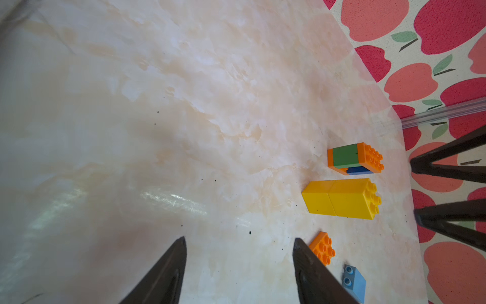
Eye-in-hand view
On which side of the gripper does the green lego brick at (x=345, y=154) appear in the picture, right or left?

Right

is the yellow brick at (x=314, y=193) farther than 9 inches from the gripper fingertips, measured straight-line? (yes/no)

No

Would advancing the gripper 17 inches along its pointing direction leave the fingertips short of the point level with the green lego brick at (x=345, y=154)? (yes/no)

No

